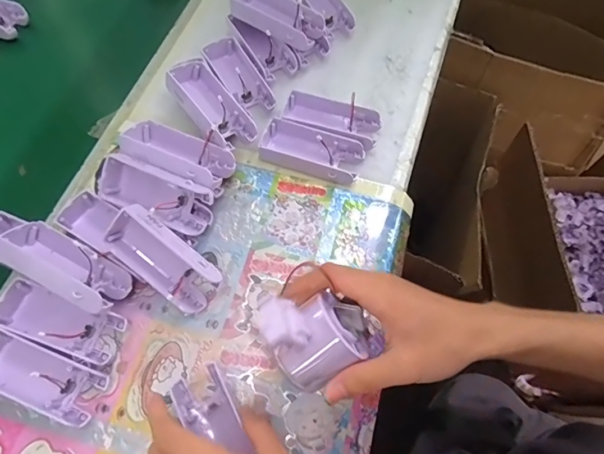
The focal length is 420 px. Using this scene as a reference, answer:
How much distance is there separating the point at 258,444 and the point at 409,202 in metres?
0.28

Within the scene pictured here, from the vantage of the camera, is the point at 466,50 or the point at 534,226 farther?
the point at 466,50

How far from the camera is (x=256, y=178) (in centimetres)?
45.4

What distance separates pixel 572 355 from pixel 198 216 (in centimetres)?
33.7

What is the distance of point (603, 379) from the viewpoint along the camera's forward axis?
0.31 metres

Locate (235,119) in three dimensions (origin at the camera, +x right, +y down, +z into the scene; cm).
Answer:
(-7.2, -11.6, 45.0)

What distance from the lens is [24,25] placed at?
56.0 centimetres

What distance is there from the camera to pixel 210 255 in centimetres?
41.9

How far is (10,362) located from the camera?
36.7 cm

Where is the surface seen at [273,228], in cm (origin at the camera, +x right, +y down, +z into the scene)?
(-2.9, 0.2, 43.2)

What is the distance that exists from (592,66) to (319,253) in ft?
3.20

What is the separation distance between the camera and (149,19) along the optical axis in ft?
2.09

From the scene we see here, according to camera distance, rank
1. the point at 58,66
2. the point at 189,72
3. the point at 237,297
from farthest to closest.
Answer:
the point at 58,66 > the point at 189,72 > the point at 237,297

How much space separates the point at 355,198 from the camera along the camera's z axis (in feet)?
1.46

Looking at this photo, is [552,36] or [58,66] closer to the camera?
[58,66]

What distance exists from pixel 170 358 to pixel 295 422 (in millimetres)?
124

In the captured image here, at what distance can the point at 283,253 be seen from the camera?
0.42 metres

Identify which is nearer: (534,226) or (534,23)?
(534,226)

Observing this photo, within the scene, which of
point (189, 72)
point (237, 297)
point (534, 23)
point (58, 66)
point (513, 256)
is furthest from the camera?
point (534, 23)

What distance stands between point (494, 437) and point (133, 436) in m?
0.37

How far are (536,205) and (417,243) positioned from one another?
0.40 metres

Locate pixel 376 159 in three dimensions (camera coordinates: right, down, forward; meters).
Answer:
(0.083, -0.076, 0.469)

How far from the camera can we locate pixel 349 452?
0.36 m
